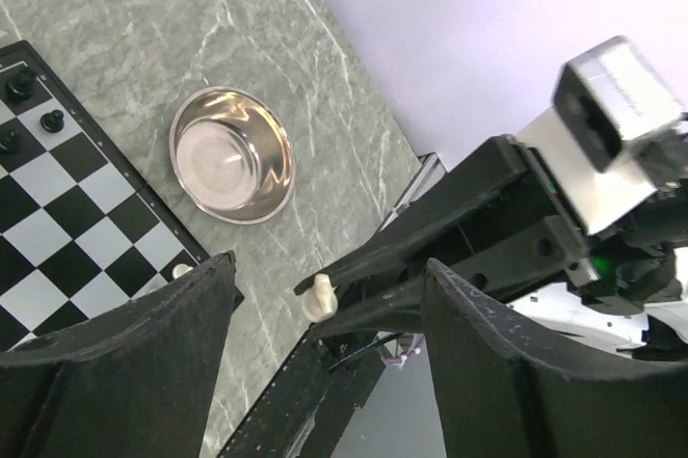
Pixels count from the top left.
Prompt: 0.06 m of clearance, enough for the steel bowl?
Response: no

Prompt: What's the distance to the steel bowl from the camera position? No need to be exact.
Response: The depth is 0.48 m.

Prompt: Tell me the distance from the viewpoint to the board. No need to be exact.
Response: 0.33 m from the camera.

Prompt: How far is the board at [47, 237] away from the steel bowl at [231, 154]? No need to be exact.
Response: approx 0.19 m

